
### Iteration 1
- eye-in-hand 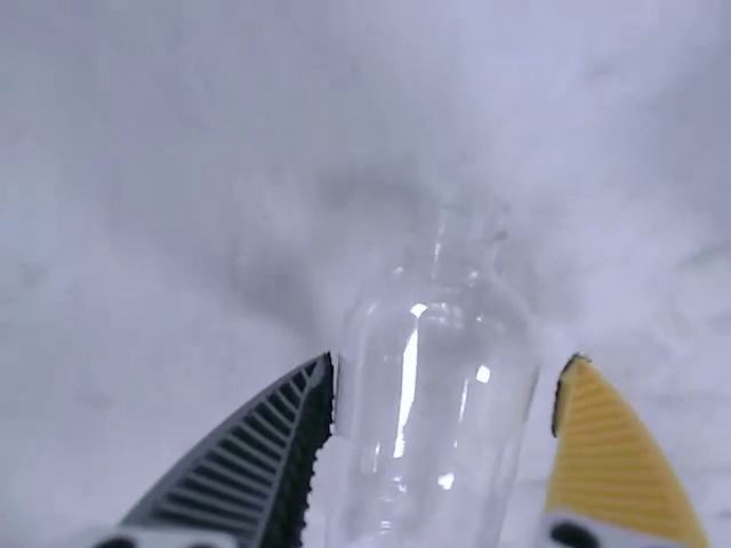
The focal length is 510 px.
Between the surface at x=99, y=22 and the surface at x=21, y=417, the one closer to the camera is the surface at x=99, y=22.
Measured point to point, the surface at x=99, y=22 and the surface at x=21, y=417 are 4.1 in apart.
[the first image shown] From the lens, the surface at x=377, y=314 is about 5.0 in away.

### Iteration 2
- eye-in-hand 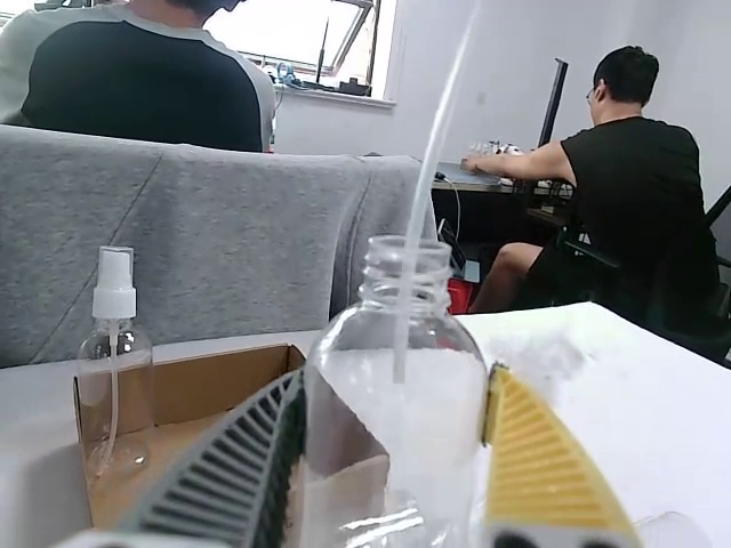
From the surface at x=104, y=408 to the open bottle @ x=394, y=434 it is 10.5 in.
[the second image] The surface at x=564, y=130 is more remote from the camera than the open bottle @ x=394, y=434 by 120.6 in.
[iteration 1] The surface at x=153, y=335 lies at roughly 5.2 in from the camera.

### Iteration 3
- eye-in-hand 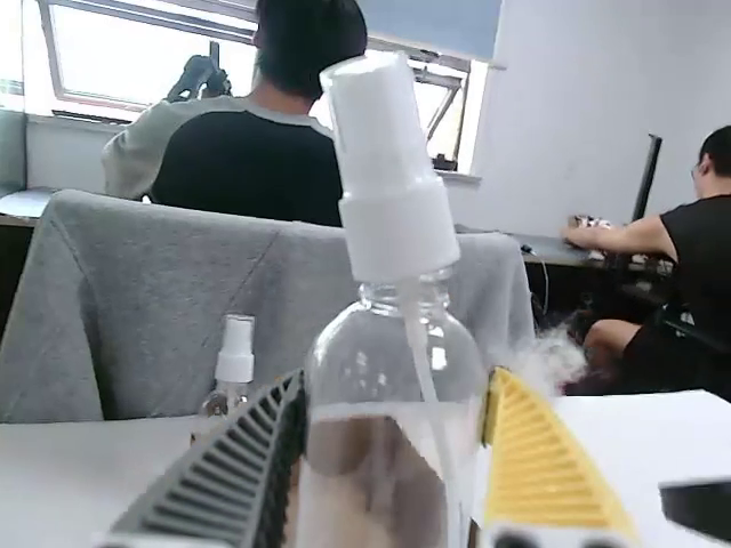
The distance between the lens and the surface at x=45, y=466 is 15.7 in.
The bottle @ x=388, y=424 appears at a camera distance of 4.2 in.

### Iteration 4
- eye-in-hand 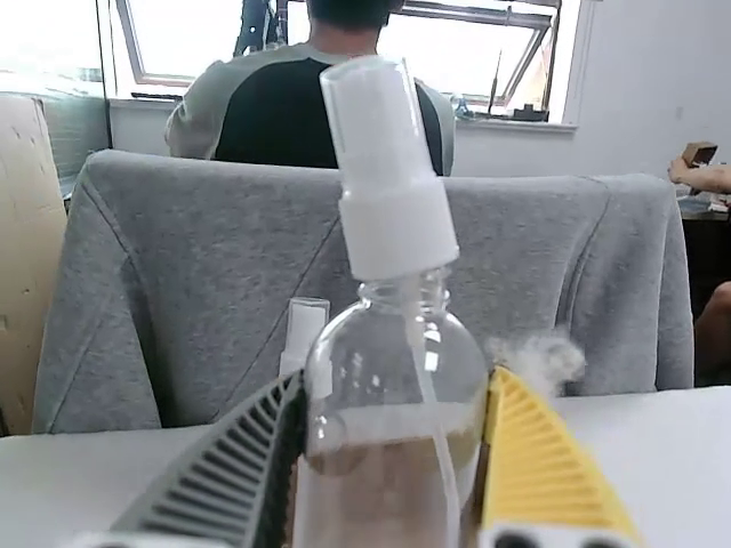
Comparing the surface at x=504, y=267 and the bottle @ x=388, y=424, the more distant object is the surface at x=504, y=267.

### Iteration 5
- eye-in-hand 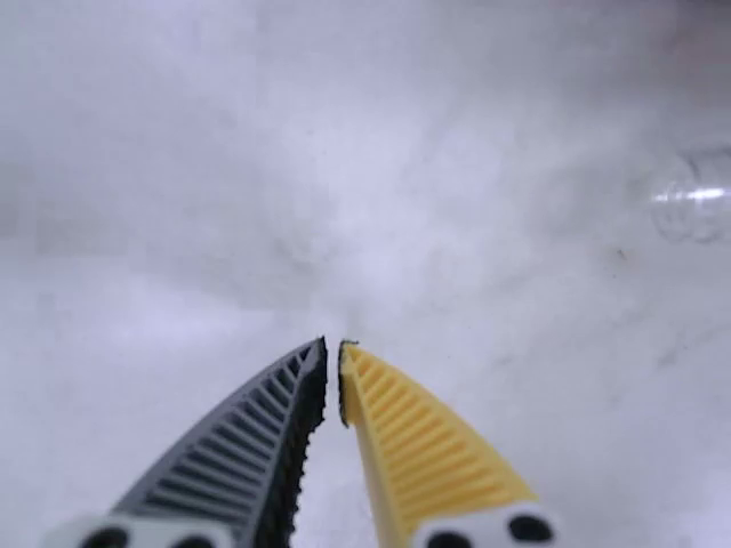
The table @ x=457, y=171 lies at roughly 4.9 in from the camera.
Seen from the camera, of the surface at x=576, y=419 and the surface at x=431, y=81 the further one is the surface at x=576, y=419.
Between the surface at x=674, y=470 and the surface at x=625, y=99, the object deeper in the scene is the surface at x=674, y=470.

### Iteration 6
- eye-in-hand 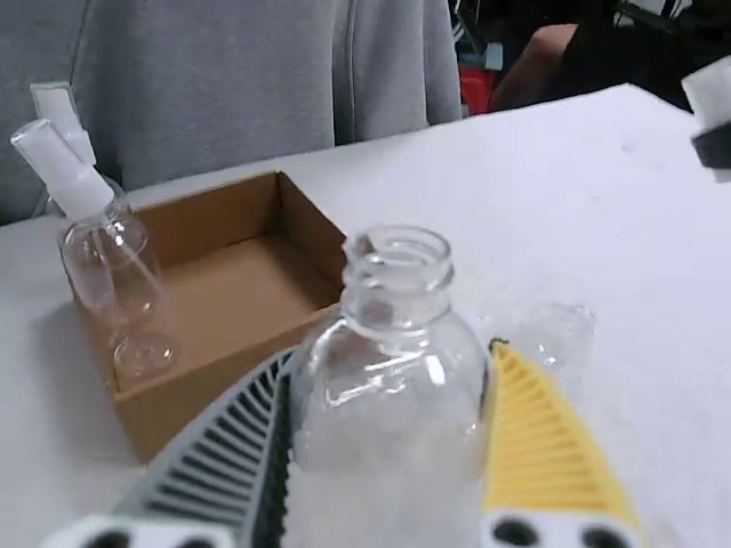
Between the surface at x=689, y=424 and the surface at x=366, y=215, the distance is 12.0 in.
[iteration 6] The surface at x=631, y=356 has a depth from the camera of 13.8 in.
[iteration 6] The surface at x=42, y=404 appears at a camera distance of 12.4 in.
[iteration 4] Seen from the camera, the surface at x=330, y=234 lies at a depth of 13.8 in.
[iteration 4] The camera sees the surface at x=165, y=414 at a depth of 16.0 in.
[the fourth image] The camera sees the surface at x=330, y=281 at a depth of 14.3 in.
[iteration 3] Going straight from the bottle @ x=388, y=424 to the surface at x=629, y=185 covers 130.3 in.
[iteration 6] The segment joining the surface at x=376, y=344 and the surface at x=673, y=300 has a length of 14.7 in.
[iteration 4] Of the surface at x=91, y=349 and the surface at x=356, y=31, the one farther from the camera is the surface at x=356, y=31.
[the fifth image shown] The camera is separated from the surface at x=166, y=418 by 5.9 in.
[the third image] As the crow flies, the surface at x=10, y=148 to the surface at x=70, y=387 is 63.0 in.
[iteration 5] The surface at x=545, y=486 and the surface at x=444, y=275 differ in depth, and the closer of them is the surface at x=444, y=275.
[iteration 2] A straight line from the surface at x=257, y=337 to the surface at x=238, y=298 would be 2.0 in long.
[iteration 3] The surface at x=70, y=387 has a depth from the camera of 17.4 in.
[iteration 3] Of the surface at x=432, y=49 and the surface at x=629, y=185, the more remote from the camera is the surface at x=629, y=185.
